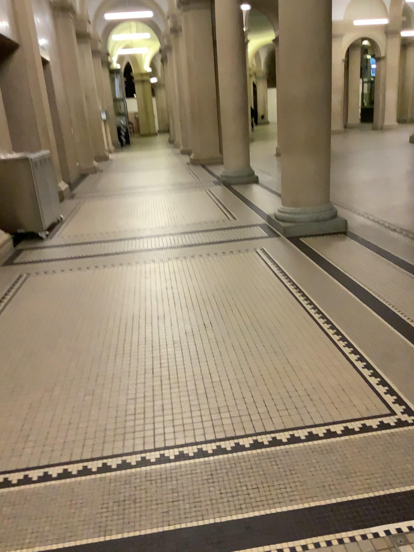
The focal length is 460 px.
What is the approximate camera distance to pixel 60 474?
1840 mm

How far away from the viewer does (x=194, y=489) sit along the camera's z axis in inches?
67.7

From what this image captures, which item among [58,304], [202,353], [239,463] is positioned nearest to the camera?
[239,463]

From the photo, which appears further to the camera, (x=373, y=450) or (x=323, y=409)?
(x=323, y=409)

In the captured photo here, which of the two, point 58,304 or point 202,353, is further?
point 58,304

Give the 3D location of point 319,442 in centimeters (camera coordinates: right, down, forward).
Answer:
(47, 72, 191)

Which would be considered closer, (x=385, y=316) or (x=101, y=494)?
(x=101, y=494)

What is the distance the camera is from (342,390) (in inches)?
87.9

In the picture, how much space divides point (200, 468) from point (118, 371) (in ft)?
3.02

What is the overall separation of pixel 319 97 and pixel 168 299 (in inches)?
108

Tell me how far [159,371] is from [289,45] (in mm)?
3694

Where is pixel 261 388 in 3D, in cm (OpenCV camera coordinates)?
(28, 60, 231)

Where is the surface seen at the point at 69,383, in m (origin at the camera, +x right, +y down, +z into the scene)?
(-0.75, 0.62, 2.49)

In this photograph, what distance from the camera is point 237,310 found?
10.6ft

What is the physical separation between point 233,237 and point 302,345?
243cm

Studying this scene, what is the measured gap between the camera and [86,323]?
322 centimetres

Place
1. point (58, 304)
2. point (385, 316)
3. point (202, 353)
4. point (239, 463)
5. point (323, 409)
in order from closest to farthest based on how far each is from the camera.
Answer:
point (239, 463) → point (323, 409) → point (202, 353) → point (385, 316) → point (58, 304)

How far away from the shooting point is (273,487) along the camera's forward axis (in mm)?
1697

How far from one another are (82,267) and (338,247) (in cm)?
252

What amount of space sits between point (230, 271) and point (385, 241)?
161 centimetres

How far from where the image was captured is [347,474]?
68.1 inches

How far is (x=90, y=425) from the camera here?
83.8 inches

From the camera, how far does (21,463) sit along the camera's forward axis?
191cm
